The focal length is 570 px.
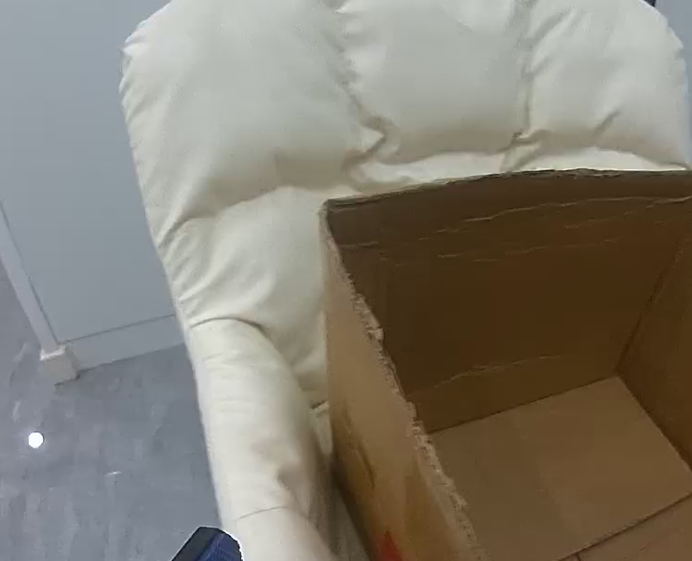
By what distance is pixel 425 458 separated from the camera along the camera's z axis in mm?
170

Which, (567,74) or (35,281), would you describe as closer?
(567,74)

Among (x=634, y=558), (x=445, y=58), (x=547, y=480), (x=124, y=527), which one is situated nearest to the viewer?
(x=634, y=558)

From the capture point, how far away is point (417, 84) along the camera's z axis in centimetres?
45.4

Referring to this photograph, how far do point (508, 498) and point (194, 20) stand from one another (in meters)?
0.416

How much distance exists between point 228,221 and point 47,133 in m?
0.573

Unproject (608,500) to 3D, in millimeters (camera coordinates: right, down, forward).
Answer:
(192, 162, 368)

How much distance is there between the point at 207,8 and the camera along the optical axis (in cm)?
38.3

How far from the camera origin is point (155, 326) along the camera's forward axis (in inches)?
41.90

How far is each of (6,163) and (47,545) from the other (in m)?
0.599

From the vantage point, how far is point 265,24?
1.304 feet

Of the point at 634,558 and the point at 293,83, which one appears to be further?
the point at 293,83

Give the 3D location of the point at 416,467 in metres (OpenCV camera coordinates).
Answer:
(0.022, 0.061, 0.179)

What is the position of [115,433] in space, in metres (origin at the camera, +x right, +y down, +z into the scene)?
(-0.426, 0.252, 0.948)

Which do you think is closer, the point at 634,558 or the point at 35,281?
the point at 634,558

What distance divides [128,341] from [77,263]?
20.5cm

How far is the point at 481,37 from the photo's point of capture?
457 mm

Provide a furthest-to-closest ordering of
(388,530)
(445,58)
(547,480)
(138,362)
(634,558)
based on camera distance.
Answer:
1. (138,362)
2. (445,58)
3. (547,480)
4. (634,558)
5. (388,530)

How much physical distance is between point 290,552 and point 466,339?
7.53 inches

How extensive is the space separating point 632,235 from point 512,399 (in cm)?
16.4

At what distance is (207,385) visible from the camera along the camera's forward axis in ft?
1.130

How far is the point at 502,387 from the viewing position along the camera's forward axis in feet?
1.384

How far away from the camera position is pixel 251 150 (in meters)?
0.395
